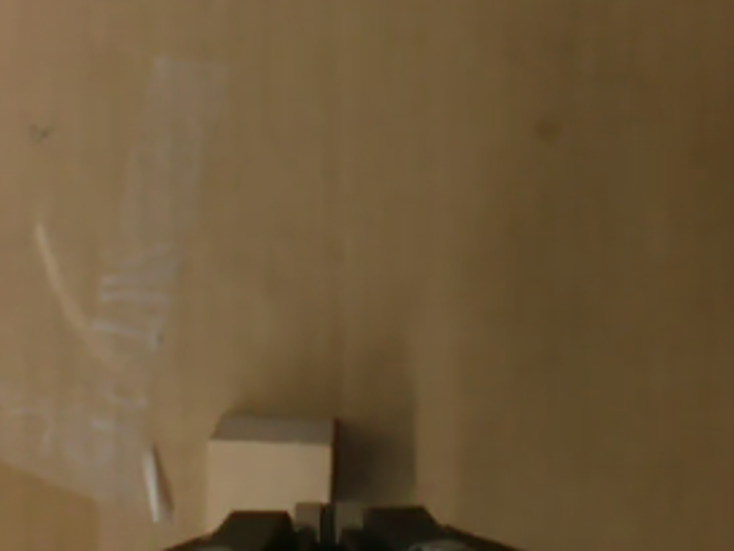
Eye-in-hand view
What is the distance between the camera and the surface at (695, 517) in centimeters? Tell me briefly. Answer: 32.1 cm, roughly.
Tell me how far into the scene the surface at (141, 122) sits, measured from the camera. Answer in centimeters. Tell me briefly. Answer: 31.2 cm from the camera.
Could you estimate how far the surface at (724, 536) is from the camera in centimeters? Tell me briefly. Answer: Maybe 32.1 cm.
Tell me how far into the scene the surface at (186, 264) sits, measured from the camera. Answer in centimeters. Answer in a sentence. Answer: Its depth is about 31.5 cm.
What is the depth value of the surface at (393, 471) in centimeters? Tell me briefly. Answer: 32.0 cm, roughly.
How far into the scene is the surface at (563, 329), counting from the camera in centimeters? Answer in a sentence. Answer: Its depth is about 31.7 cm.
